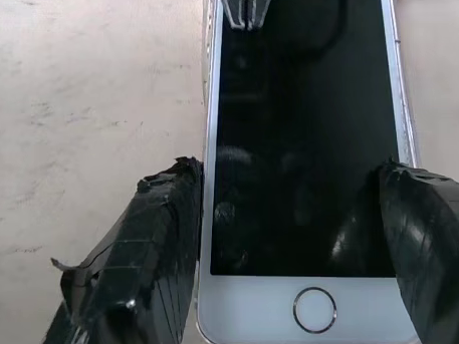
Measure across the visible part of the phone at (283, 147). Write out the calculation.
Actual size ≈ 5.8 cm
Edges: (207, 147), (413, 147)
Size in the image = 413 - 207 = 206 px
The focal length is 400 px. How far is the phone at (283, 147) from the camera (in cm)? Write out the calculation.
Distance = focal length × actual size / size in the image = 400 × 5.8 / 206 = 11.3 cm
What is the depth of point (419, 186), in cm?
8.0
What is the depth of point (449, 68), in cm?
12.7
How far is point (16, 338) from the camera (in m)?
0.096
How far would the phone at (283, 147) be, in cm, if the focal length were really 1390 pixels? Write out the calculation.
Distance = focal length × actual size / size in the image = 1390 × 5.8 / 206 = 39.1 cm
